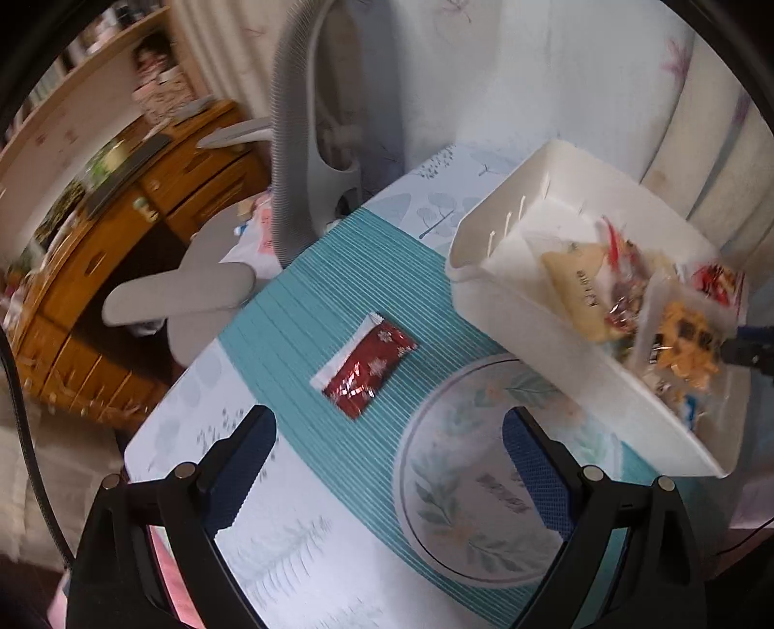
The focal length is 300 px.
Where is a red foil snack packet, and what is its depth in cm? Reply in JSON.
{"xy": [365, 370], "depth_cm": 24.3}
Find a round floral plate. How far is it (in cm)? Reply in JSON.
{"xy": [484, 483], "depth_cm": 20.3}
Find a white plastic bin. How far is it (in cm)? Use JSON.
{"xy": [509, 309], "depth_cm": 19.5}
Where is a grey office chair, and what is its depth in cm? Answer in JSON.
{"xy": [299, 144], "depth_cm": 25.3}
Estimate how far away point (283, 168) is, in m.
0.260
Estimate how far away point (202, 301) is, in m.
0.291
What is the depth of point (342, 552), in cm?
19.0
